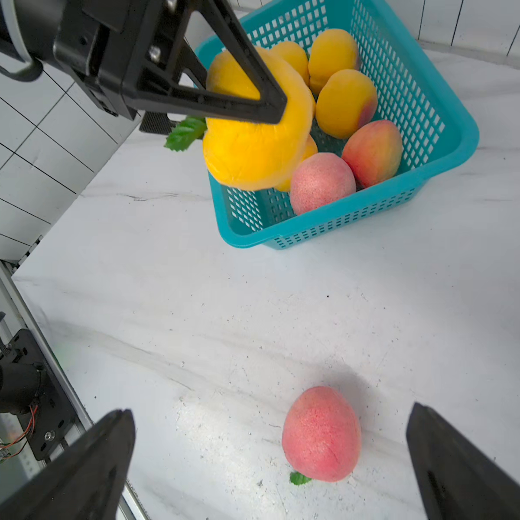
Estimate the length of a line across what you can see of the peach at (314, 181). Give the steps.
Physical span ≈ 7.1 cm
Edge pixels: (290, 191), (349, 167)
Apparent span = √((349 − 290)² + (191 − 167)²) = 64 px
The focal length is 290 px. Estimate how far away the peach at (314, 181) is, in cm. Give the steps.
Depth = focal length × physical span / apparent span = 290 × 7.1 / 64 = 32.2 cm
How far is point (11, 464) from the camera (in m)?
0.409
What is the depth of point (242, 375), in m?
0.355
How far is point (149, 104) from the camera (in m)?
0.141
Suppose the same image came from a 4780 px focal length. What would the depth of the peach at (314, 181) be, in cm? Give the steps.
Depth = focal length × physical span / apparent span = 4780 × 7.1 / 64 = 530.3 cm
